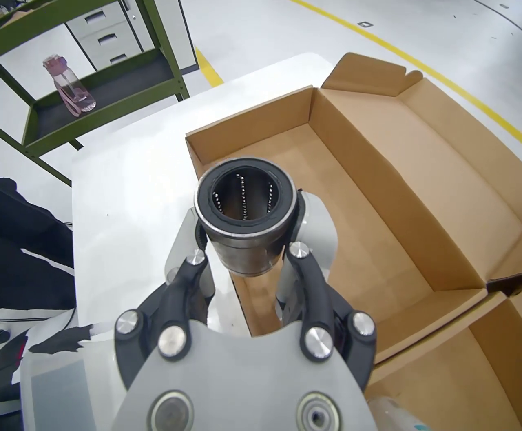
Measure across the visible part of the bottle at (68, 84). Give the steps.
Physical span ~ 9.2 cm
Edges: (58, 91), (78, 78)
Apparent span = sqrt((78 - 58)**2 + (91 - 78)**2) = 24 px
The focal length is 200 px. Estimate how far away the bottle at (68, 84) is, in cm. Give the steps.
Depth = focal length * physical span / apparent span = 200 * 9.2 / 24 = 76.7 cm
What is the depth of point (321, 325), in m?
0.061
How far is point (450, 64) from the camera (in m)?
1.207
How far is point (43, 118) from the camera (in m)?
0.812
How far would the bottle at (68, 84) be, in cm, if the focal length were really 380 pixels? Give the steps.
Depth = focal length * physical span / apparent span = 380 * 9.2 / 24 = 145.7 cm
